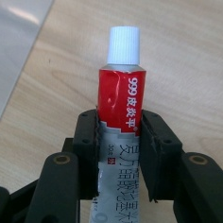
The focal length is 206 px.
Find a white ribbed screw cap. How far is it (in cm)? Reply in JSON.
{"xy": [124, 44], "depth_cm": 9.2}
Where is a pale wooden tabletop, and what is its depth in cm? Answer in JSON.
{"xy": [222, 71], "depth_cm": 13.3}
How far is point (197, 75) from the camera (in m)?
0.135
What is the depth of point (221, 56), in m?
0.133
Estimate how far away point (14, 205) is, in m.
0.064
